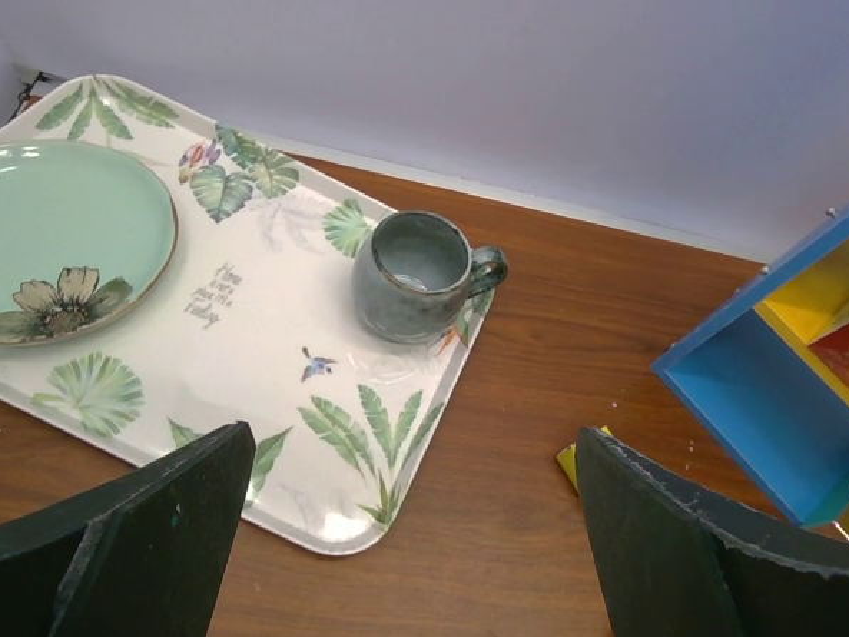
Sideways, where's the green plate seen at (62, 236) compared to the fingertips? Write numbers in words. Two hundred ninety-seven millimetres to the left.
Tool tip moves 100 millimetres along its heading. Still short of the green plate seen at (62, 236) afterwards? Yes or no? Yes.
